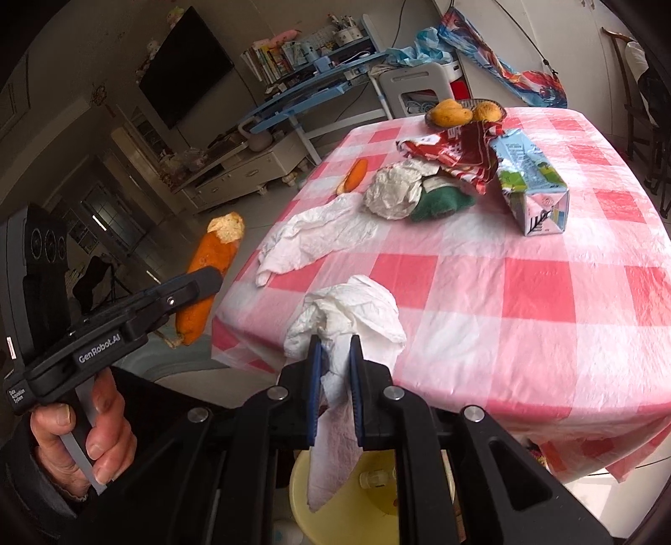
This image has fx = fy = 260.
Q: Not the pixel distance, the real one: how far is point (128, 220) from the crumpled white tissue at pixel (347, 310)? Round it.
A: Approximately 543 cm
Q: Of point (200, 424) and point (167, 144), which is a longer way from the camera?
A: Point (167, 144)
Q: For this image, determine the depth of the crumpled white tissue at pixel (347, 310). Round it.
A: Approximately 12 cm
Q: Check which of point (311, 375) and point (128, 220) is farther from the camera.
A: Point (128, 220)
